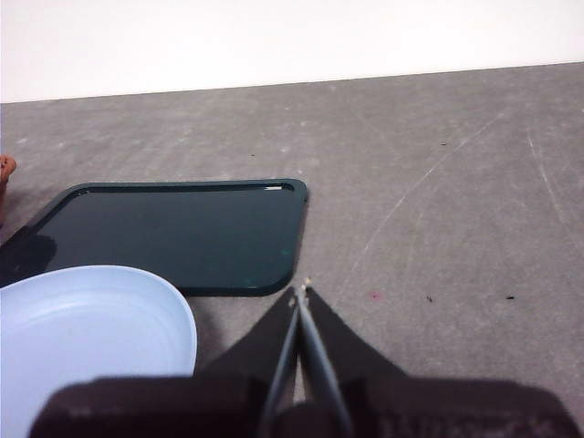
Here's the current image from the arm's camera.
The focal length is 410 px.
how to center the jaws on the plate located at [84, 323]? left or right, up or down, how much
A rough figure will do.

left: 16cm, down: 11cm

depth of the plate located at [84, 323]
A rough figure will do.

about 30cm

